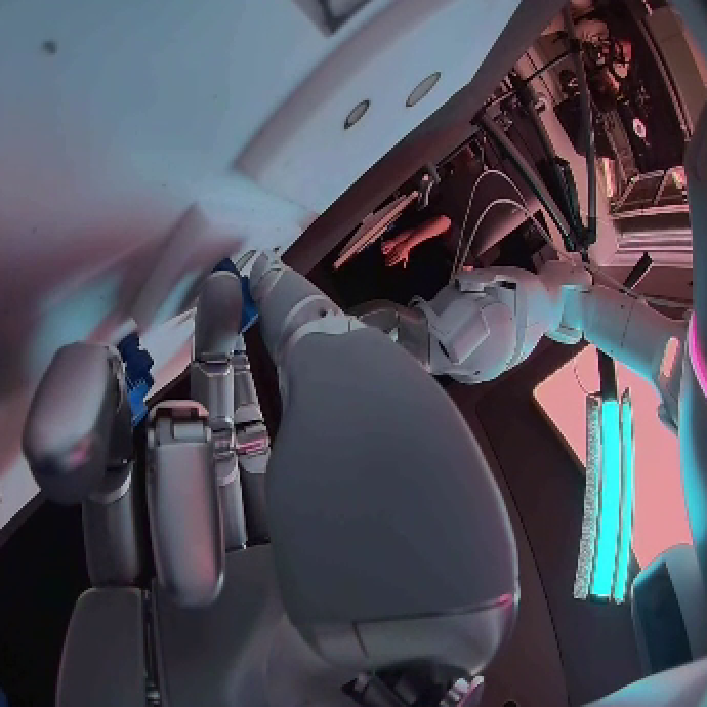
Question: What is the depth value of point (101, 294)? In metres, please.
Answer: Around 0.060 m

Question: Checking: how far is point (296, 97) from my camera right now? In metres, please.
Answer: Around 0.071 m

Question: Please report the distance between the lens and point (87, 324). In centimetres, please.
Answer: Around 6.2 cm

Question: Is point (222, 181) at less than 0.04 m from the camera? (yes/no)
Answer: No

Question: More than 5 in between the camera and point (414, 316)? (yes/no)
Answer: Yes

